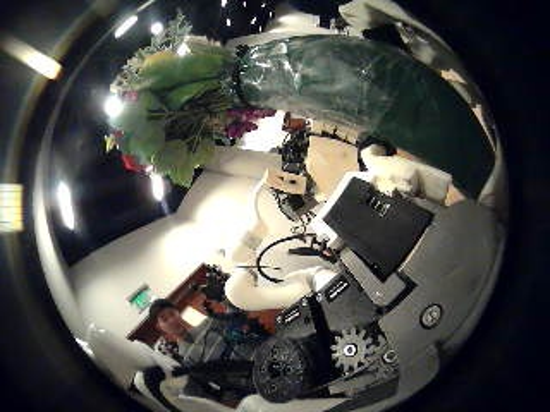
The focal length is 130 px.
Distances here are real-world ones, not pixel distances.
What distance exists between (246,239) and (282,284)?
19.8 cm

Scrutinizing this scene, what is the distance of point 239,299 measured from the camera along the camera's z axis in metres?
0.34

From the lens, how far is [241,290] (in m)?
0.35

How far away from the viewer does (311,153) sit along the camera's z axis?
8.39 inches

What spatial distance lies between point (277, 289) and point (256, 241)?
17.7cm

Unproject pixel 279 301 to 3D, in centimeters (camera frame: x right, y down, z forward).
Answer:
(2.7, 30.8, 35.0)

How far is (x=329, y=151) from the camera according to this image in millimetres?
214

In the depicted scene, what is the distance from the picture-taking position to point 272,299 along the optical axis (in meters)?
0.35

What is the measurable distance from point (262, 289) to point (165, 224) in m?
3.30

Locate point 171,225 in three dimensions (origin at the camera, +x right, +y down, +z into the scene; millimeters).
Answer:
(-2302, 533, 2553)

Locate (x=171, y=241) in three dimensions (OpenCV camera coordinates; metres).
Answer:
(-1.988, 0.768, 2.163)

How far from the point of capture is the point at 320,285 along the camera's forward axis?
37.1 cm

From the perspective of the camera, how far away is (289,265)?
2.12 m

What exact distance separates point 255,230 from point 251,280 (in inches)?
6.57

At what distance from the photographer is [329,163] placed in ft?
0.72

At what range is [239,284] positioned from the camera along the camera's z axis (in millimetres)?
360
